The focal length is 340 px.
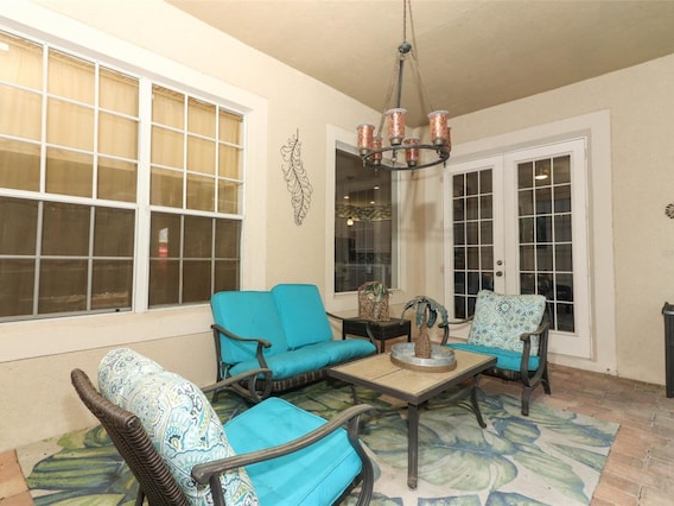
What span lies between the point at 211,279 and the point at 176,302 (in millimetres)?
378

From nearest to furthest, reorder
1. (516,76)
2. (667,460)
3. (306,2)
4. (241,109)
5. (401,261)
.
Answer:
(667,460), (306,2), (241,109), (516,76), (401,261)

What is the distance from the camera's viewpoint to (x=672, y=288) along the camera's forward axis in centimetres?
353

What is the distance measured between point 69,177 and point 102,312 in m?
1.01

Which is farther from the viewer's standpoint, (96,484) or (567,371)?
(567,371)

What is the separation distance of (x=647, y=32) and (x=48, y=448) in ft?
19.0

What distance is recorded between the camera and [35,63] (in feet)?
7.44

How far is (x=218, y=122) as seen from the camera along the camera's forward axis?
3.24 m

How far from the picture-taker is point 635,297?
372cm

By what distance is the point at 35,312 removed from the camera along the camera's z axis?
2251mm

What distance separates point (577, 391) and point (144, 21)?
4972 mm

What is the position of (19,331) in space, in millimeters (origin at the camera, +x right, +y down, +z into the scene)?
(-2026, 503, 2111)

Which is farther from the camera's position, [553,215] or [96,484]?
[553,215]

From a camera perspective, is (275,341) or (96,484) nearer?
(96,484)

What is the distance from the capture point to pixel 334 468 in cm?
133

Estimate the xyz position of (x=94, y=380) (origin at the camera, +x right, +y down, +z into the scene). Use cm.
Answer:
(-172, 90, 235)

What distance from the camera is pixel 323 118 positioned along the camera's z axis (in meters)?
4.08

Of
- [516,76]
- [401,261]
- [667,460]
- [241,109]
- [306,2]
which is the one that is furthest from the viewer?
[401,261]

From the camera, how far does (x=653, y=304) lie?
3620mm

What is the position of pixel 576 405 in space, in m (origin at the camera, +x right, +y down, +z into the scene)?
(2.03, 1.30, 2.99)

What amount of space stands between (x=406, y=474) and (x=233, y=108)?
3.29 m

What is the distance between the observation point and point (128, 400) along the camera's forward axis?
103cm

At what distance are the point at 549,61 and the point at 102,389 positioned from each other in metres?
4.64
